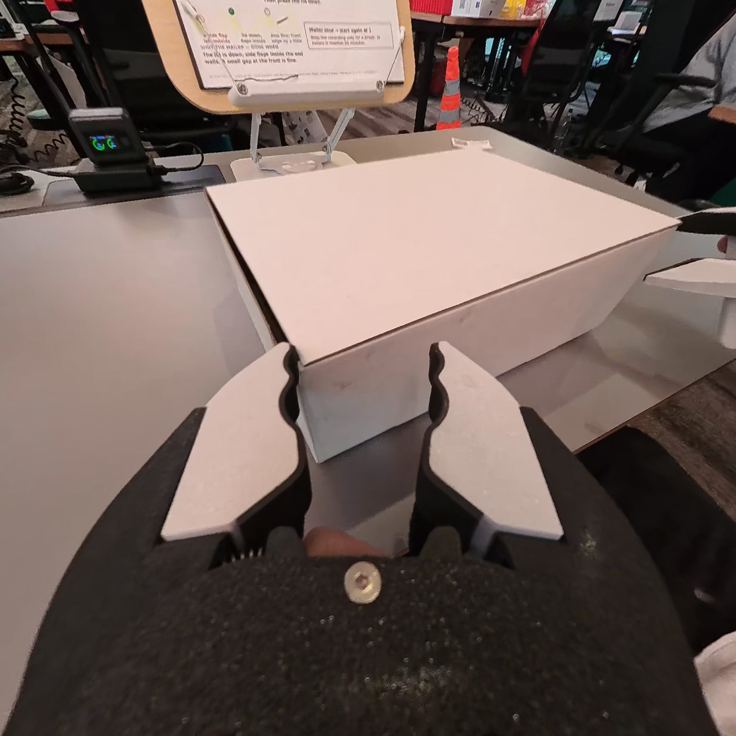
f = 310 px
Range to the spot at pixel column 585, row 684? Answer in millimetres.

40 mm

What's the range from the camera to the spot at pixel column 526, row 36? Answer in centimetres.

235.3 cm

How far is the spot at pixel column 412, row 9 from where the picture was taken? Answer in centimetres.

233.9 cm

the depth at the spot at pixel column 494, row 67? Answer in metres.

4.168 m

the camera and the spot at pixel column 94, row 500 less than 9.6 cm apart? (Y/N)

N

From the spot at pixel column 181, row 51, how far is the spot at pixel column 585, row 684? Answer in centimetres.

57.0 cm

